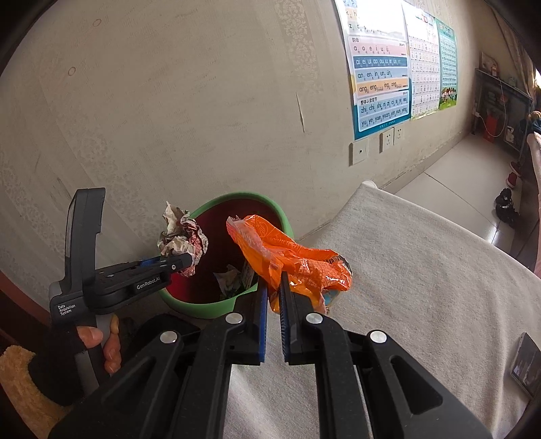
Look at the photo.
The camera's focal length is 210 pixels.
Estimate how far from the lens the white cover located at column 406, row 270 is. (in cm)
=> 24.8 cm.
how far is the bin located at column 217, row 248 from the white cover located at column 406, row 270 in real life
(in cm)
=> I get 38.3 cm.
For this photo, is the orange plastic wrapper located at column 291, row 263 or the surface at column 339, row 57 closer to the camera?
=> The orange plastic wrapper located at column 291, row 263 is in front.
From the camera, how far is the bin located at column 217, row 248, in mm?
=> 464 mm.
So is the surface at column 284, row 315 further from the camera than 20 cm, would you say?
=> no
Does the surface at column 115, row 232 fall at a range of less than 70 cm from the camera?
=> yes
